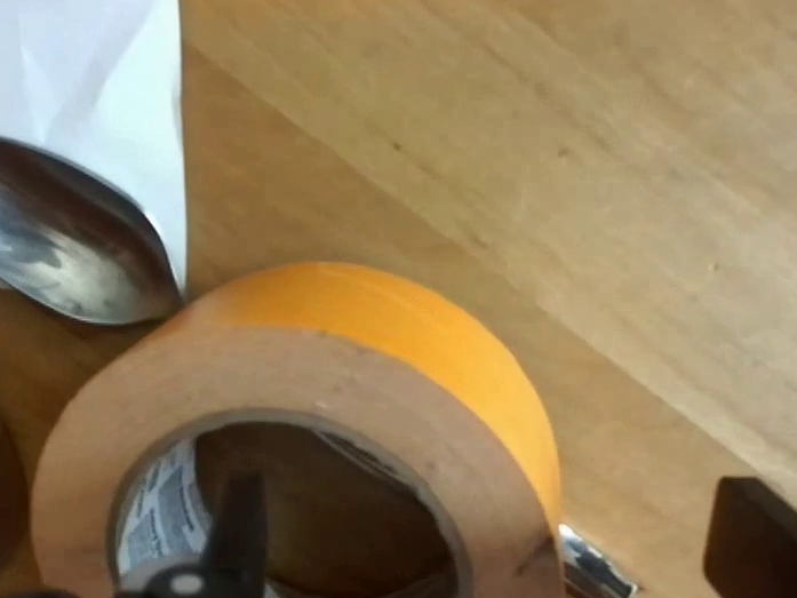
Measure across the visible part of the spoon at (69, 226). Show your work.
Real size: about 3.7 cm
Endpoints: (30, 298), (97, 176)
Size in the image = sqrt((97 - 30)^2 + (298 - 176)^2) = 139 px
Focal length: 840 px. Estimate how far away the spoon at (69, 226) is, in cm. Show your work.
Depth = focal length * real size / size in the image = 840 * 3.7 / 139 = 22.4 cm
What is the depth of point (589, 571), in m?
0.218
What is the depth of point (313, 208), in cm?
21.5
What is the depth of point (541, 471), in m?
0.170
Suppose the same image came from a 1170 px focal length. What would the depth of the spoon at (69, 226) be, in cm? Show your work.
Depth = focal length * real size / size in the image = 1170 * 3.7 / 139 = 31.1 cm
